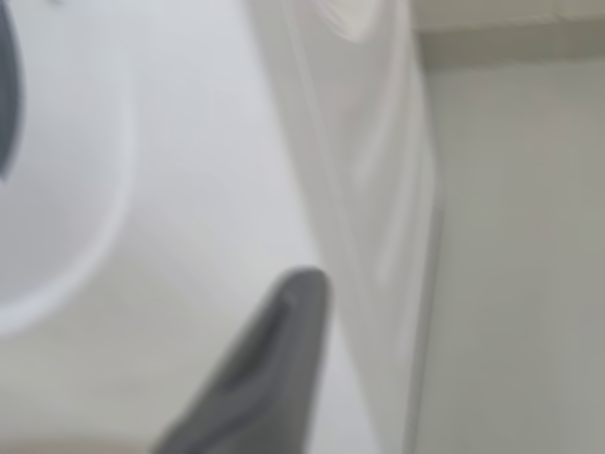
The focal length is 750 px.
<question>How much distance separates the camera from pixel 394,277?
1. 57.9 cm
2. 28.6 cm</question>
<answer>1</answer>
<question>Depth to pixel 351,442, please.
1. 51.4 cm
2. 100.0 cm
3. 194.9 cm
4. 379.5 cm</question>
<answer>1</answer>
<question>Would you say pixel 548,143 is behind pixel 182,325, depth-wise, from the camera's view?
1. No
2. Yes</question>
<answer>2</answer>
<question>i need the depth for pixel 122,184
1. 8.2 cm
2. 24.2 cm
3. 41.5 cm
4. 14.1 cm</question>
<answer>3</answer>
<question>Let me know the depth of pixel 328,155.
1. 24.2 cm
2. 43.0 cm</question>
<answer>2</answer>
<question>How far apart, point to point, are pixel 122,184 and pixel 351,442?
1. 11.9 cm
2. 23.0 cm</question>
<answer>2</answer>
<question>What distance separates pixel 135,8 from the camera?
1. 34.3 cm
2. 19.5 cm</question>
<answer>1</answer>
